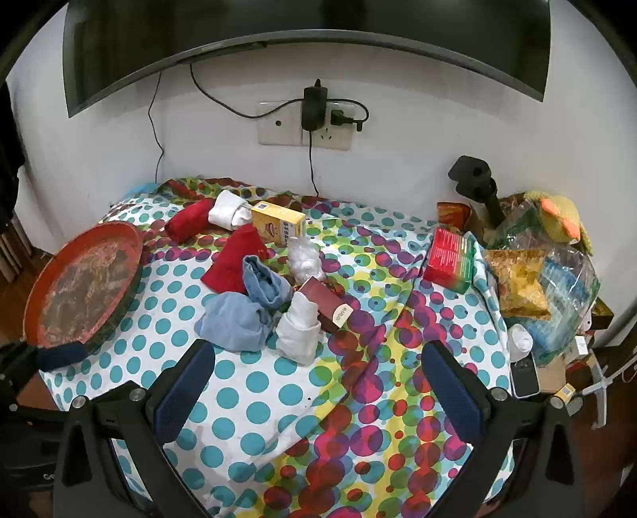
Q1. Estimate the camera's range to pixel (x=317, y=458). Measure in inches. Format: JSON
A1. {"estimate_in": 7.0}

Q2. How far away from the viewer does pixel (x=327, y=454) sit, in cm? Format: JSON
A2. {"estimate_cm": 18.1}

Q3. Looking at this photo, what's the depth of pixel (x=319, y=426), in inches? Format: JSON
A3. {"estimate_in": 8.0}

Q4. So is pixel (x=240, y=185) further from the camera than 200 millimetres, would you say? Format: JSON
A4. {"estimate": true}

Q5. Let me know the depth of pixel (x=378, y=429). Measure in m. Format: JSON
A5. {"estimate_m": 0.199}

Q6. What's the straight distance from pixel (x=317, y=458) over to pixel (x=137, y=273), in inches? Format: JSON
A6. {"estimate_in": 13.8}

